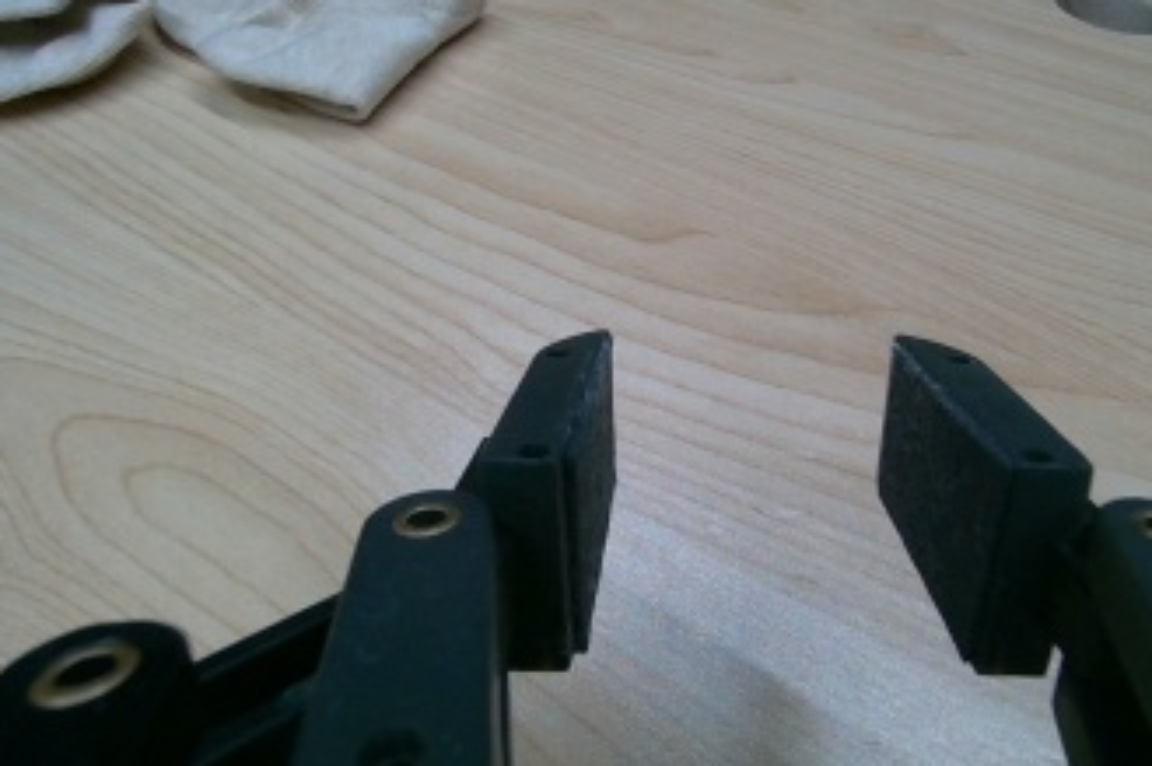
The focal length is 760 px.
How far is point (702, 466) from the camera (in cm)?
15.4
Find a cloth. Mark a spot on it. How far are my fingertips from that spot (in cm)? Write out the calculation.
Where the fingertips would meet: pixel (748, 414), depth ≈ 11.2 cm
Cloth: pixel (309, 26), depth ≈ 23.8 cm
Forward = object depth - fingertip depth = 23.8 - 11.2 = 12.6 cm
Right of the fingertips ≈ -12.8 cm
Down from the fingertips ≈ -11.5 cm
Distance = √(forward² + right² + down²) = √(12.6² + (-12.8)² + (-11.5)²) = 21.3 cm
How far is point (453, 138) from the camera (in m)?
0.229
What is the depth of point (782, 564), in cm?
14.1
